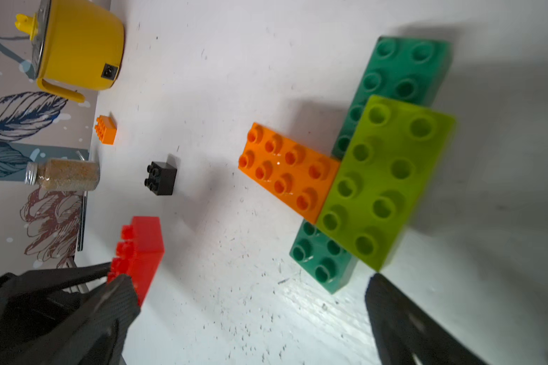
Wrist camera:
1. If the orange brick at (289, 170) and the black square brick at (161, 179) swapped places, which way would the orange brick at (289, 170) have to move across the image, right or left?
Left
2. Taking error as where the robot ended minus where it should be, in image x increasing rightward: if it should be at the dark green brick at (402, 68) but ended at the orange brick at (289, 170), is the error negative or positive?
Negative
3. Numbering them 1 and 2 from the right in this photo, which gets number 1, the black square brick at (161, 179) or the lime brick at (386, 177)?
The lime brick
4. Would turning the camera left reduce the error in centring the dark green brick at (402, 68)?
No
